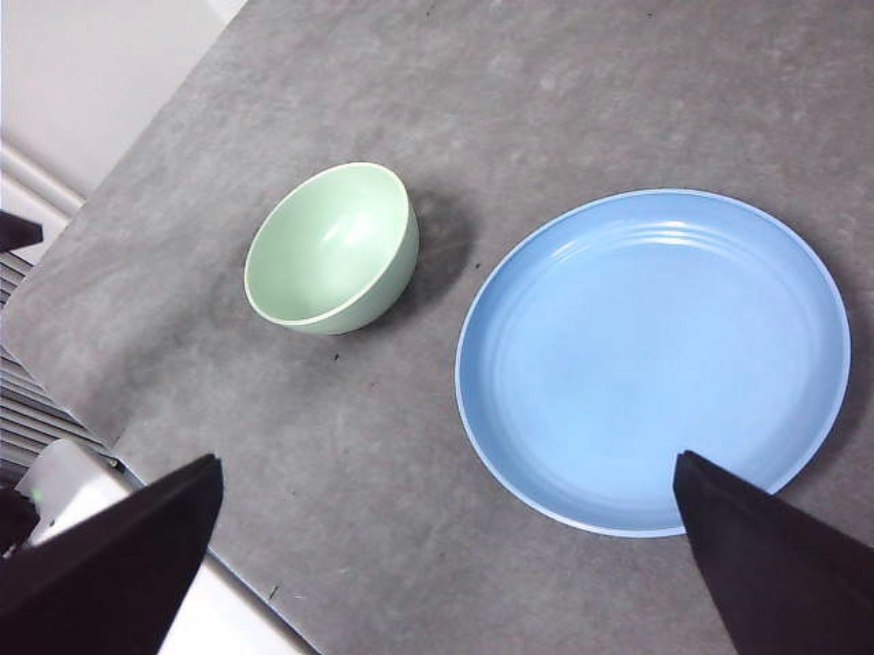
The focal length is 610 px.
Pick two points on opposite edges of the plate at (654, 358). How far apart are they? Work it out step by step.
Physical size ≈ 19.4 cm
Edge pixels: (471, 442), (833, 280)
Size in pixels = √((833 − 471)² + (442 − 280)²) = 397 px
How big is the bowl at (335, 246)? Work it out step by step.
Physical size ≈ 13.0 cm
Edge pixels: (269, 319), (404, 185)
Size in pixels = √((404 − 269)² + (319 − 185)²) = 190 px
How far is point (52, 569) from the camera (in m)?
0.080
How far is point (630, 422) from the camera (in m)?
0.329
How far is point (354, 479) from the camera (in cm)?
38.6
